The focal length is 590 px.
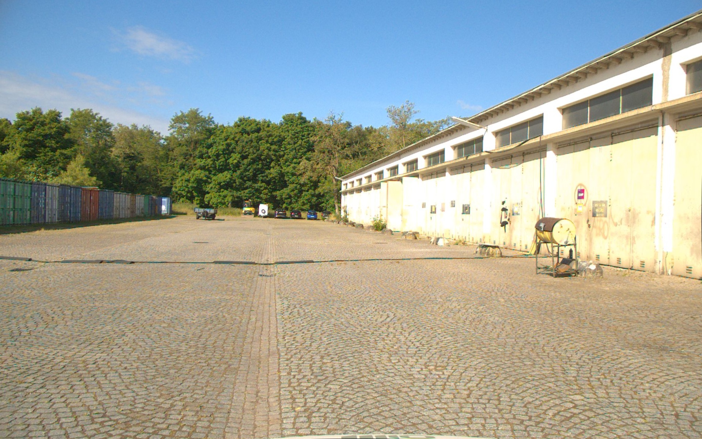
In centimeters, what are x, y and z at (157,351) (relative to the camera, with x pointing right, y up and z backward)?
(-216, -139, -639)

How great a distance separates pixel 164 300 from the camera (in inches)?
385

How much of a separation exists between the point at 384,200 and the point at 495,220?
2115cm

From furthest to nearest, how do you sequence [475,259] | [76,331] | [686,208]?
[475,259] > [686,208] > [76,331]

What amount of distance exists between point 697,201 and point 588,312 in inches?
247

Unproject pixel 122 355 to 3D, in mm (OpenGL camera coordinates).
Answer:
(-2424, -1369, -6098)

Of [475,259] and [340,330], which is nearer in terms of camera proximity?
[340,330]

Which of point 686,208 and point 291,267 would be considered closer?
point 686,208

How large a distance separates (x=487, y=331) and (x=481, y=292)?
3592 mm

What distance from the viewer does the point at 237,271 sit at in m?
15.1

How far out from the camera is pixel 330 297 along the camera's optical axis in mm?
10828

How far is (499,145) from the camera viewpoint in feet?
84.8

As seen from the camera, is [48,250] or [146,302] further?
[48,250]

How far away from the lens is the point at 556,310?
9.28 m

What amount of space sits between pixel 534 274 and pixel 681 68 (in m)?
5.76

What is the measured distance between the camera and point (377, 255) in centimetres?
2022

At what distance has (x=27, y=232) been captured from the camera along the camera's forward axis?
96.8ft

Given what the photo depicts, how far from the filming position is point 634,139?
1587 cm

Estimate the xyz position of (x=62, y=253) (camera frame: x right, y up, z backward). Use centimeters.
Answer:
(-953, -115, -1911)

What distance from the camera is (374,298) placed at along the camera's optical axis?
35.5ft

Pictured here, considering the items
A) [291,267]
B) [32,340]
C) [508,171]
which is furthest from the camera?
[508,171]

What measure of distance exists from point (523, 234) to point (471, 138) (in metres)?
7.17

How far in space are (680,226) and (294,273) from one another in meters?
9.42
